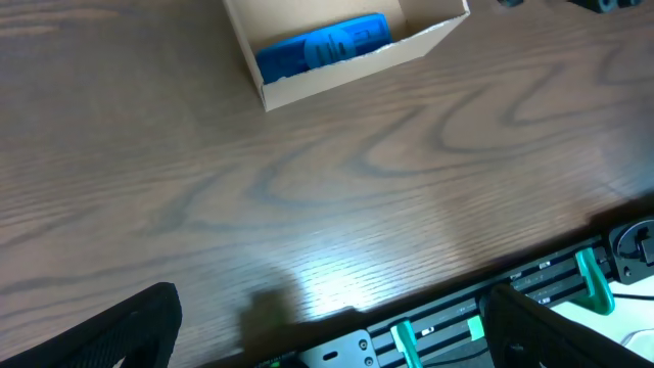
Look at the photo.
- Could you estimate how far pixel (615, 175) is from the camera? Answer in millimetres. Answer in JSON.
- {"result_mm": 413}
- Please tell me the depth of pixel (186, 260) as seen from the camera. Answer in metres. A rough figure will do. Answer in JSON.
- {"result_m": 0.34}
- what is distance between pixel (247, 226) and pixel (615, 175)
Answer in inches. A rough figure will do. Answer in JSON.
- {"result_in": 18}
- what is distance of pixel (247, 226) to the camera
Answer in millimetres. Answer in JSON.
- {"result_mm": 352}
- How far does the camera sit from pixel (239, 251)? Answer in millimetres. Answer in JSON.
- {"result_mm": 351}
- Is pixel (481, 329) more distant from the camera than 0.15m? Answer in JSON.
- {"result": true}
